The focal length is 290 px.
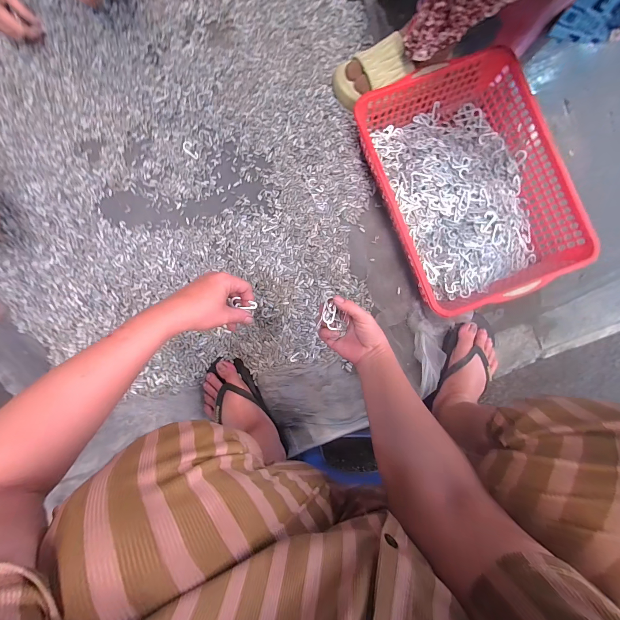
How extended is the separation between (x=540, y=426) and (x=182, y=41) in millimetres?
880

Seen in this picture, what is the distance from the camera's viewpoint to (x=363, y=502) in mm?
377

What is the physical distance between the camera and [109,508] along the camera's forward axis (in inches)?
7.42

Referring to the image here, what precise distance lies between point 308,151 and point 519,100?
0.38 m

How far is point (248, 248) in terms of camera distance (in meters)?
0.57

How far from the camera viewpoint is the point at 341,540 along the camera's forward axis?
0.766ft

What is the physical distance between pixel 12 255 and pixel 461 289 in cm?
84.4

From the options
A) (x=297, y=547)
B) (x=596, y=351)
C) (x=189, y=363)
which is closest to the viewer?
(x=297, y=547)

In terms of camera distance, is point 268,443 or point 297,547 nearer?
point 297,547

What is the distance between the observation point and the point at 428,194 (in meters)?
0.54

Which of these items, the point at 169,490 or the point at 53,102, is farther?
the point at 53,102

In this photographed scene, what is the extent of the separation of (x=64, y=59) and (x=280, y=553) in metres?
0.88

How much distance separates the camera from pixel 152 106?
0.59 metres

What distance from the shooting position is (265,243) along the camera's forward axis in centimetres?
57.9

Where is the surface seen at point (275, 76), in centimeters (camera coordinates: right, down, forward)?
(-6.9, -46.7, 58.6)

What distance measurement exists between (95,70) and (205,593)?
84.5cm

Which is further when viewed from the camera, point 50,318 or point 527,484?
point 50,318

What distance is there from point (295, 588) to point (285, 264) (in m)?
0.46

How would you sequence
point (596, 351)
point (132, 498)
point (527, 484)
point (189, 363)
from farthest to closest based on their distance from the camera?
point (596, 351) → point (189, 363) → point (527, 484) → point (132, 498)

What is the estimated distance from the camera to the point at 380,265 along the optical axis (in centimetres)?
58.4

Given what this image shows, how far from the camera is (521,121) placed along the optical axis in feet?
1.68

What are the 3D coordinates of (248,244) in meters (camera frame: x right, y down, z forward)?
(-0.121, -0.128, 0.575)

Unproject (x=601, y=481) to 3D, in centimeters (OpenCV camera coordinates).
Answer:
(20.7, 12.2, 20.9)
